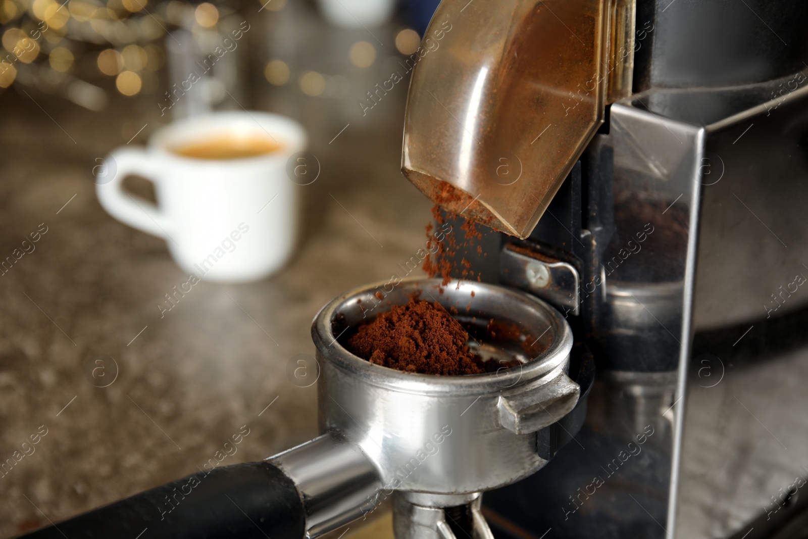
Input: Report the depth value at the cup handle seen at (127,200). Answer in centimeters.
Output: around 49.7 centimeters
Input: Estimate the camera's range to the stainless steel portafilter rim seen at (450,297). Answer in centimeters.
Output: around 29.6 centimeters
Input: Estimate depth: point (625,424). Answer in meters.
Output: around 0.298 meters
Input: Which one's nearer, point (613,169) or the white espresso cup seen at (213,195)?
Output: point (613,169)
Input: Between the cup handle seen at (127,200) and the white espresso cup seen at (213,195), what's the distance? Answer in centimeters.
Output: around 3.9 centimeters
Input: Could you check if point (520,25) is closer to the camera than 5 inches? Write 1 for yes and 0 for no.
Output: 0
